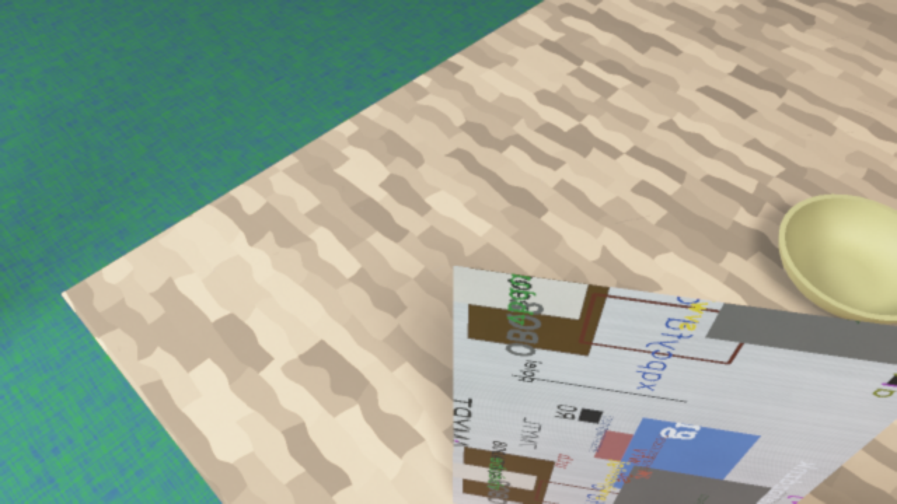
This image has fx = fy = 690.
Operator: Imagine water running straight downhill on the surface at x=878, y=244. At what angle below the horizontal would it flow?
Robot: 44 degrees.
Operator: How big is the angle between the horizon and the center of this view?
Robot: 52 degrees.
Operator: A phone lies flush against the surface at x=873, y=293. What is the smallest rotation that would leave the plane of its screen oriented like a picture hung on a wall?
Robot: 90 degrees.
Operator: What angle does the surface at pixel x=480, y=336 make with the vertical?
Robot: 0 degrees.
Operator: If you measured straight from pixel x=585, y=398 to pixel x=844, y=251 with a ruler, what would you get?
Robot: 26 centimeters.
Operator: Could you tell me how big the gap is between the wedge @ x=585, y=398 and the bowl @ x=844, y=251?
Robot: 10 centimeters.
